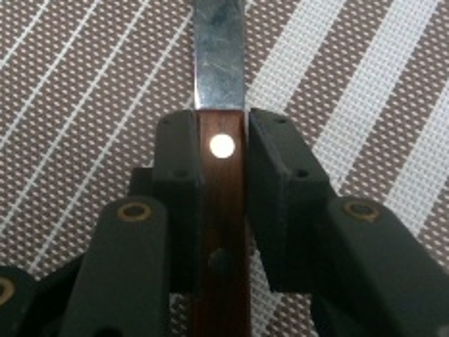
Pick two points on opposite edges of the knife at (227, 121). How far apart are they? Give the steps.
True size ≈ 1.1 cm
Edges: (197, 121), (245, 121)
Apparent size = 245 - 197 = 48 px
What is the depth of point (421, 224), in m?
0.107
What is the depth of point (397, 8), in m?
0.118
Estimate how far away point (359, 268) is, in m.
0.057
